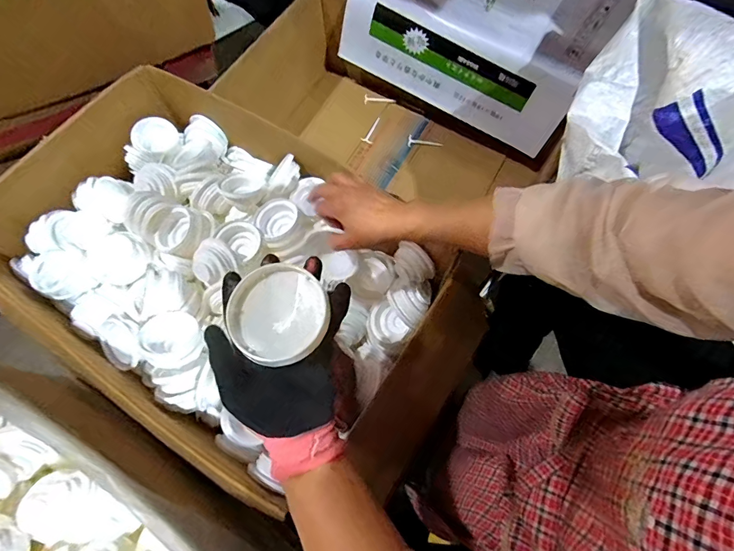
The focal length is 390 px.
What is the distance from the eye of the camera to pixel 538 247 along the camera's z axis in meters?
0.380

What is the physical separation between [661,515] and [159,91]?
2.919 feet

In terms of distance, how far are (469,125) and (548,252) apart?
0.733m

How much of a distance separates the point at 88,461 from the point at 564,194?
0.602 meters

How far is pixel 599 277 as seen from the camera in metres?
0.351

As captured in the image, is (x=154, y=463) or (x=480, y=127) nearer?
(x=154, y=463)

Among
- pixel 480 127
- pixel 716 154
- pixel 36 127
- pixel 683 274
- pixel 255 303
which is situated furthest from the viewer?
pixel 480 127

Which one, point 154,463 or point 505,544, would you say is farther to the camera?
point 154,463

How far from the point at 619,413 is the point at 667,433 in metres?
0.181

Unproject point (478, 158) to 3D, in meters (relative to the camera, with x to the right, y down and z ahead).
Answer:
(0.304, -0.317, 1.049)

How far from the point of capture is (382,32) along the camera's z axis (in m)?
0.933

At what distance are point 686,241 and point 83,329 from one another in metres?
0.749

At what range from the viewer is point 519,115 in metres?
0.923

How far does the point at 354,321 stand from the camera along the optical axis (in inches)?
25.93

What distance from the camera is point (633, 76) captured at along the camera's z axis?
638mm

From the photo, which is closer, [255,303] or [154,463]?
[255,303]

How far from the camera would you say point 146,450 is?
0.541 meters

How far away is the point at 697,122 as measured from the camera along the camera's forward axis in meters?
0.678

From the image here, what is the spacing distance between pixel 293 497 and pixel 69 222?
663mm

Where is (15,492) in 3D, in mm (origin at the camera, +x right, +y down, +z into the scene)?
(-502, 311, 554)

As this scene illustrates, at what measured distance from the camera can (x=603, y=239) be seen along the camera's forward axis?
34.4 centimetres

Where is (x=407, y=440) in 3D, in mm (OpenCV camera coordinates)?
(73, 293, 687)

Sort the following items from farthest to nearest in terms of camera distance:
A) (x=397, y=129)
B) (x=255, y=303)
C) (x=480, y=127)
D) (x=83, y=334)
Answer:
(x=397, y=129)
(x=480, y=127)
(x=83, y=334)
(x=255, y=303)
